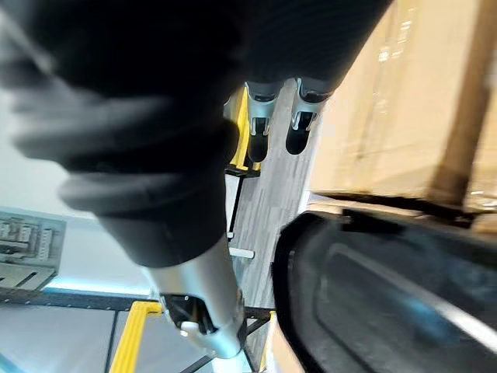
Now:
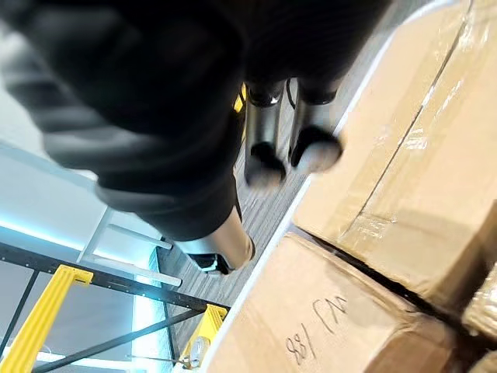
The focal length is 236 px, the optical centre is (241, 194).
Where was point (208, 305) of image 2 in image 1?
[271, 312]
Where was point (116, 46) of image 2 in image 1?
on the gripper
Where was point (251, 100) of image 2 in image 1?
on the gripper
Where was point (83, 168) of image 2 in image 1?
on the gripper
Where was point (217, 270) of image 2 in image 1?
on the gripper
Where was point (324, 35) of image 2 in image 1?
on the gripper
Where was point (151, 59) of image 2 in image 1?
on the gripper
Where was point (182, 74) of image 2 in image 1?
on the gripper
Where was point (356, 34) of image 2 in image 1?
on the gripper
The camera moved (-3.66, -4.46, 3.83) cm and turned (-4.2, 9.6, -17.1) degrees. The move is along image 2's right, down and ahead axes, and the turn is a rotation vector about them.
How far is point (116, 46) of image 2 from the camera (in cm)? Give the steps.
Match in image 1: it moves with the camera, so can't triangulate
Depth by eye: about 3.9 cm
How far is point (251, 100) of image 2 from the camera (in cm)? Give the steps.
Match in image 1: it moves with the camera, so can't triangulate
Depth by eye: about 11.1 cm
